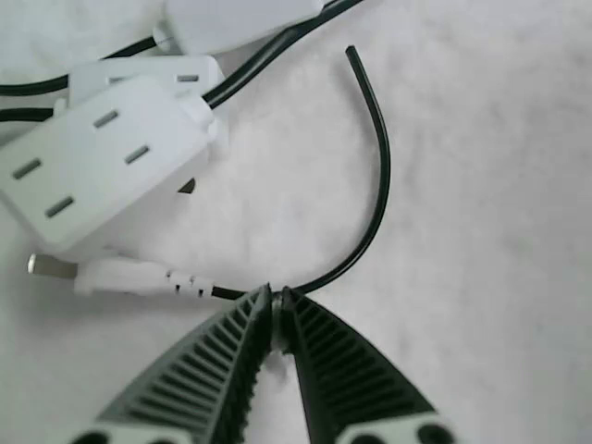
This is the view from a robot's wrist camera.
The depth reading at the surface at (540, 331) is 139 mm.
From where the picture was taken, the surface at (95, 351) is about 138 mm away.
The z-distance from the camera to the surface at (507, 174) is 144 mm.
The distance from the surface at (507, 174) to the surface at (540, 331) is 53 mm.
